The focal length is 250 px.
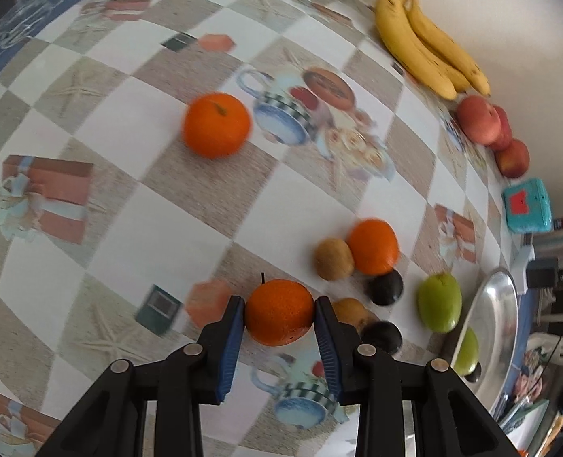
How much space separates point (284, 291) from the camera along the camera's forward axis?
11.1 centimetres

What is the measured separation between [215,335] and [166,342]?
5.7cm

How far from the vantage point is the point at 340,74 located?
0.631ft

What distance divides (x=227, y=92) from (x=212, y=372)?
16.7 centimetres

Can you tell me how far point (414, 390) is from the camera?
0.196 feet

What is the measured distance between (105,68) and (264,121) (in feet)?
0.445

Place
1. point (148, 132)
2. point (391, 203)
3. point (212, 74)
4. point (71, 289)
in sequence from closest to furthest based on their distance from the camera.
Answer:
point (71, 289)
point (148, 132)
point (212, 74)
point (391, 203)

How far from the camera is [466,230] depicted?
0.739 ft

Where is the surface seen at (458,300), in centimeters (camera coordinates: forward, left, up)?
(15.6, -14.2, -5.6)

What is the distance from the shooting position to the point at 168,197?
5.16 inches

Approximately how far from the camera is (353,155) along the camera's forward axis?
7.09 inches

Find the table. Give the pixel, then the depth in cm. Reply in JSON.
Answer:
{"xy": [118, 122], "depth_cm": 12.5}

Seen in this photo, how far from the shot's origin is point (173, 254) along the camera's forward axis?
0.417 ft

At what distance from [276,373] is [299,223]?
0.096 meters

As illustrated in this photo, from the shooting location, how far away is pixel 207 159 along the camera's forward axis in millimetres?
143

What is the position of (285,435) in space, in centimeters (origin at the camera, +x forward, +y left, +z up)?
(12.7, -0.3, -14.2)

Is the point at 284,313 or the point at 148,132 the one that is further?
the point at 148,132
